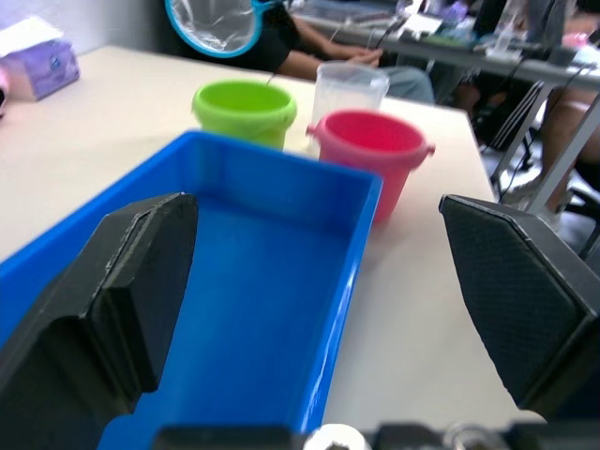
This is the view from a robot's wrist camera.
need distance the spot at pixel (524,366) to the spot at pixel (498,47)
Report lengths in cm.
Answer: I get 130.1cm.
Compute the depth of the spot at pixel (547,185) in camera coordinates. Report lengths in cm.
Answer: It's about 128.1cm away.
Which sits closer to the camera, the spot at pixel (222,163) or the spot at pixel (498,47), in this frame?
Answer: The spot at pixel (222,163), I think.
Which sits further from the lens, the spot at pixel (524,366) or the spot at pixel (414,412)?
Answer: I'd go with the spot at pixel (414,412).
